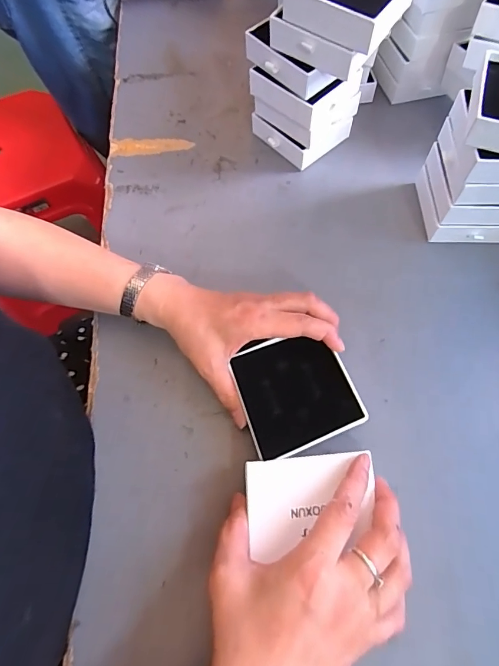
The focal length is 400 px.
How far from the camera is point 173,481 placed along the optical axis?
35.3 centimetres

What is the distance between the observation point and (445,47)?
16.23 inches

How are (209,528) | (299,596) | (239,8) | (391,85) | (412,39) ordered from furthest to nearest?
(239,8), (391,85), (412,39), (209,528), (299,596)

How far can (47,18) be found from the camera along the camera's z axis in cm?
56.2

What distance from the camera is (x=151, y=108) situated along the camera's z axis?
0.506 meters

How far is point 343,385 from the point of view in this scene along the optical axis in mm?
327

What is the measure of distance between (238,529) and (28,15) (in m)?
0.740

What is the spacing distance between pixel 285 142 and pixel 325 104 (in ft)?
0.246

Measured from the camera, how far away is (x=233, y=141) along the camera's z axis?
0.477 m

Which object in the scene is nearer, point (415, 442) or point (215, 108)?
point (415, 442)

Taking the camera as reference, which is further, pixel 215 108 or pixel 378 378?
pixel 215 108

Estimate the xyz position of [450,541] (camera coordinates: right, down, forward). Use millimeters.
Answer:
(158, 152, 326)

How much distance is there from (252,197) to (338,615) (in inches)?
14.57

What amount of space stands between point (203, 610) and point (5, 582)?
16.0cm

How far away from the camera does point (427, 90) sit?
1.528 feet

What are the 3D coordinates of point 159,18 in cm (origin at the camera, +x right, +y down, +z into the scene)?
(-14.4, -51.9, 59.1)

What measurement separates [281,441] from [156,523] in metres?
0.114

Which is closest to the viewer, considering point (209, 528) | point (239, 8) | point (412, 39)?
point (209, 528)

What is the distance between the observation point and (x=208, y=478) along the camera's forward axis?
351mm

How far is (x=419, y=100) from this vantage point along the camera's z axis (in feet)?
1.594

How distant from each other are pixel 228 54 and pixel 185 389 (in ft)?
1.616

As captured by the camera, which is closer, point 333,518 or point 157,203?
point 333,518

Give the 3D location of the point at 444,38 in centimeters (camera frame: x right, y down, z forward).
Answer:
(23.6, -35.7, 40.2)
